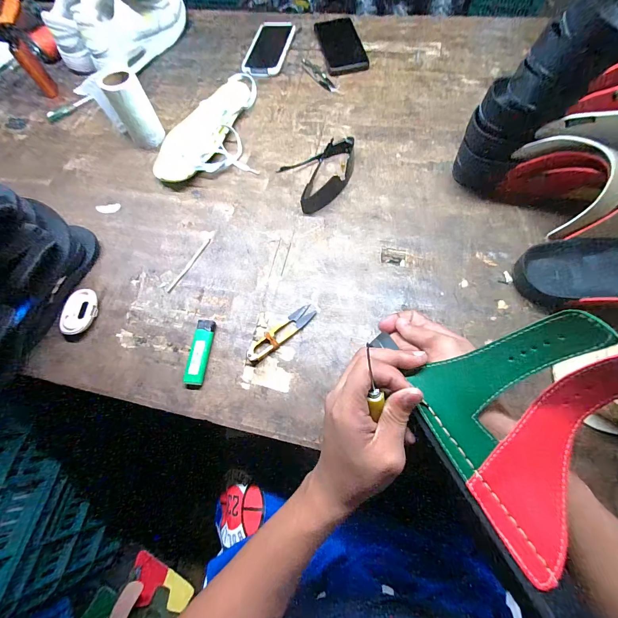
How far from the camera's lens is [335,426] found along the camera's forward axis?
24.0 cm

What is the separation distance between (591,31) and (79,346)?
0.65 metres

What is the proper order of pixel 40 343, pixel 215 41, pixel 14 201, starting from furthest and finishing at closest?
pixel 215 41 → pixel 40 343 → pixel 14 201

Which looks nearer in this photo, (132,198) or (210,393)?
(210,393)

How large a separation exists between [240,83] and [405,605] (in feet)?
2.71

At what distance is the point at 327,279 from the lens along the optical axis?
0.41 m

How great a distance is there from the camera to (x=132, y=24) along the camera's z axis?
58.1cm

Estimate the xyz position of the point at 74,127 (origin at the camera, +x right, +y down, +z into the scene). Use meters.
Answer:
(-0.433, -0.335, 0.563)

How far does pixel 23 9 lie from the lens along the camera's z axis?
70.9 cm

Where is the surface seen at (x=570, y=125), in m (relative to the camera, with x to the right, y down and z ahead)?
(0.285, -0.200, 0.331)

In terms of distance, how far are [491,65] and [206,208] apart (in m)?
0.56

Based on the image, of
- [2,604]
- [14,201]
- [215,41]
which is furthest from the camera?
[215,41]

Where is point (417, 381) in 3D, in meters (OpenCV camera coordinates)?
(0.089, 0.059, 0.250)

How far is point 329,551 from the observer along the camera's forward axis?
1.292 ft

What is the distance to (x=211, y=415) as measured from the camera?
0.35 meters

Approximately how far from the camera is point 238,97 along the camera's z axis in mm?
546

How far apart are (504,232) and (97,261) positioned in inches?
22.83

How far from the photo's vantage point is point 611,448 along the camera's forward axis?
307mm

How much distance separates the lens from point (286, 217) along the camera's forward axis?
457 millimetres

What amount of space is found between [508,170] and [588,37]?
0.13m

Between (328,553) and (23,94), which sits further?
(23,94)

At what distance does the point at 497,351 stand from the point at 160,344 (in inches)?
14.66
